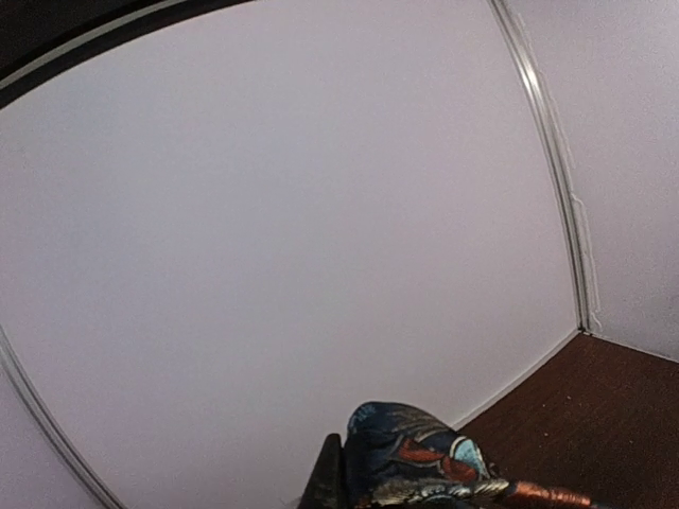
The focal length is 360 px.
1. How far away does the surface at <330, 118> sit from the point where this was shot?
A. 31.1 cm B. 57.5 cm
B.
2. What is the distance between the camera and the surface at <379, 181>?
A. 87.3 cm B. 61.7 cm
B.
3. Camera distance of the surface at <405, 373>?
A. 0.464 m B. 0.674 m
B.
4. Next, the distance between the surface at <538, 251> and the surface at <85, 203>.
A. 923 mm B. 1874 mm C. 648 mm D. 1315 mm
A.
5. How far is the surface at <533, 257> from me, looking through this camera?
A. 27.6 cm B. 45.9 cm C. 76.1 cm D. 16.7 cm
C.
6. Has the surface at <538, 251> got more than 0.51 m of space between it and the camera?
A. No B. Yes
B.
